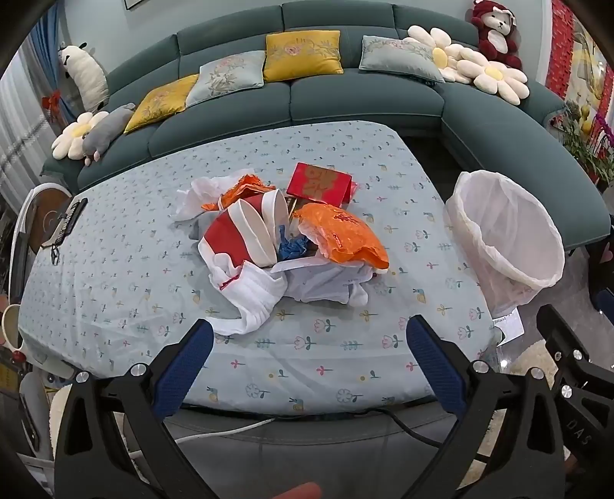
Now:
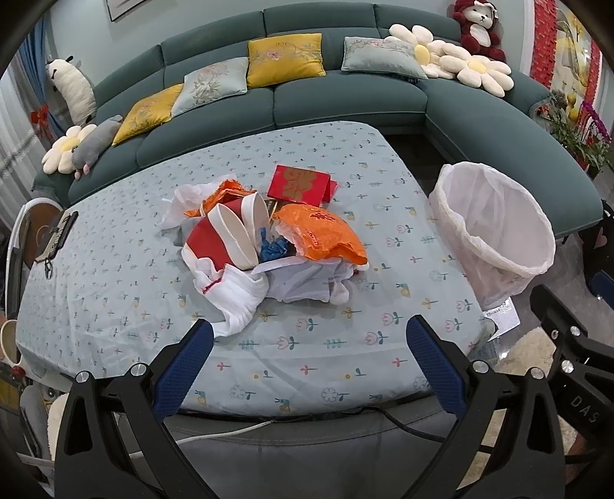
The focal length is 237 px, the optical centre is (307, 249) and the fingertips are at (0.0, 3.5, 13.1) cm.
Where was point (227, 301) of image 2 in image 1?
[244, 298]
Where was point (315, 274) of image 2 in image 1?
[336, 276]
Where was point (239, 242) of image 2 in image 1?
[260, 239]
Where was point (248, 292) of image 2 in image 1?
[267, 290]
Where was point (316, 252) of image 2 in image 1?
[340, 254]
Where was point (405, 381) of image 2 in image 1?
[418, 385]
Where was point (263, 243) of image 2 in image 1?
[282, 241]
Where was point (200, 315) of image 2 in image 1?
[214, 311]
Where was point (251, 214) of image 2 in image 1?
[272, 211]
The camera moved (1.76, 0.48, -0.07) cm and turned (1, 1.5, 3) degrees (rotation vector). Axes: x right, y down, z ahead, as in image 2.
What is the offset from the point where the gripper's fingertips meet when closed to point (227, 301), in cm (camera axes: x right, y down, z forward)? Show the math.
Same point in image 1: (244, 298)
Lens distortion: too large to triangulate
Depth ≈ 25.5 cm
Right of the camera ≈ -9.2 cm
Down from the camera ≈ 5.9 cm
Offset = (right, down, depth) - fingertips = (-9.2, 5.9, 25.5) - (0.0, 3.5, 13.1) = (-9.2, 2.4, 12.4) cm
Is that point where the fingertips would close? no
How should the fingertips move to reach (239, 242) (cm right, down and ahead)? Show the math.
Same point in image 1: (260, 239)
Lens distortion: too large to triangulate
Depth ≈ 27.1 cm
Right of the camera ≈ -8.0 cm
Down from the camera ≈ -0.8 cm
Offset = (right, down, depth) - fingertips = (-8.0, -0.8, 27.1) - (0.0, 3.5, 13.1) = (-8.0, -4.3, 14.0) cm
Is that point where the fingertips would close? no
